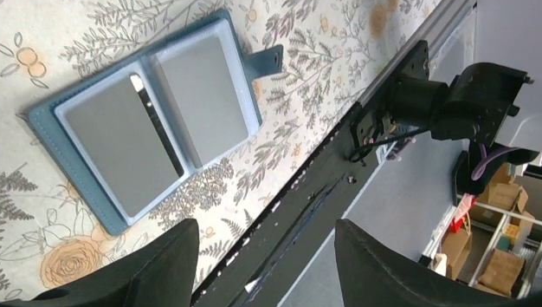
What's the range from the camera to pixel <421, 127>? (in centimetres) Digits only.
48.6

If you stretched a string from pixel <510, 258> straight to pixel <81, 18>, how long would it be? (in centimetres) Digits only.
432.6

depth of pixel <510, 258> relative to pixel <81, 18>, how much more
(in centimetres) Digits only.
336.6

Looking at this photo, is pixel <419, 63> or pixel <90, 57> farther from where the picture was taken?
pixel <419, 63>

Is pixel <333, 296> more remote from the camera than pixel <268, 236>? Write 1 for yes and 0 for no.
1

